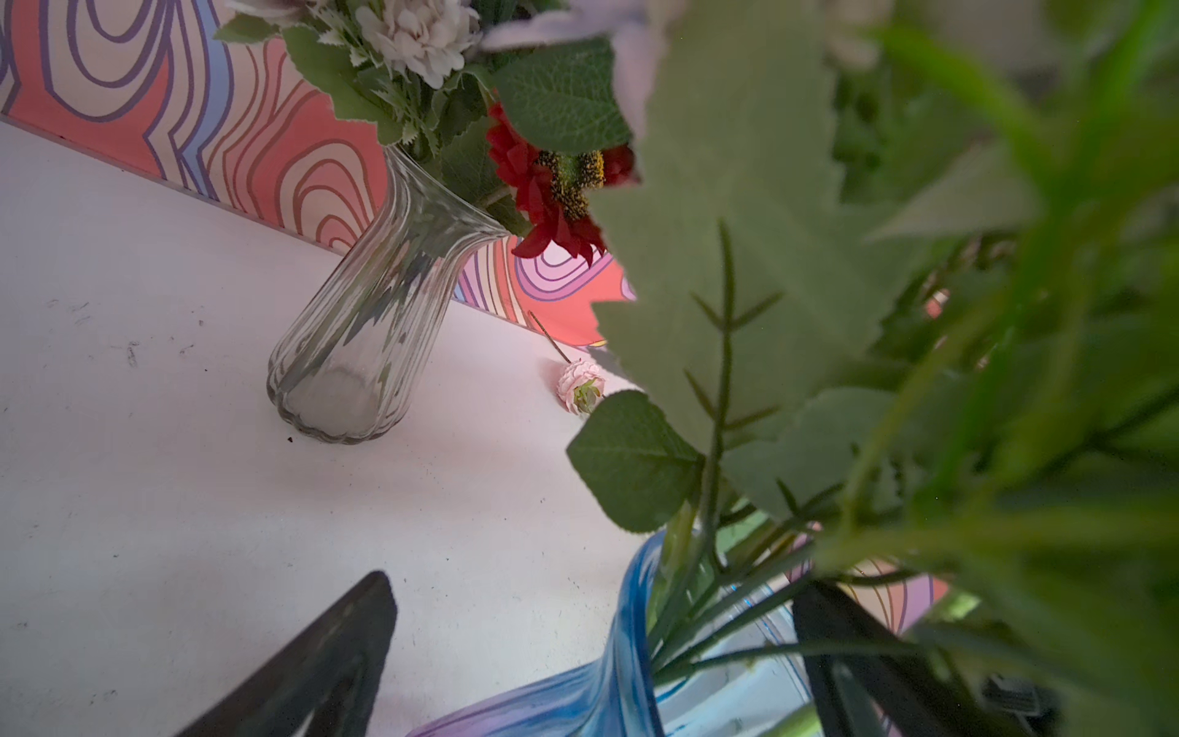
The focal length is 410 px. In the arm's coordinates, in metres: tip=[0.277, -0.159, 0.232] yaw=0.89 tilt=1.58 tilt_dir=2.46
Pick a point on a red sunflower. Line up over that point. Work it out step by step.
Red sunflower: pixel (556, 186)
Spot straight below the gripper: (592, 596)
Offset right in the picture ≈ -0.057 m
Offset up in the picture ≈ 0.145 m
Picture right, in the arm's axes = (cos(yaw), sin(yaw)) = (cos(0.89), sin(0.89)) = (0.629, 0.777)
Picture up, in the arm's axes = (-sin(yaw), cos(yaw)) = (-0.777, 0.629)
Move = offset right × picture right + offset up × picture up = -0.057 × (0.629, 0.777) + 0.145 × (-0.777, 0.629) = (-0.149, 0.047) m
Goal = tip + move = (0.277, -0.159) + (-0.149, 0.047) = (0.128, -0.112) m
Length of the move = √((-0.149)² + 0.047²) = 0.156 m
Lined up to begin with (within 0.02 m)? 0.156 ≥ 0.02, so no
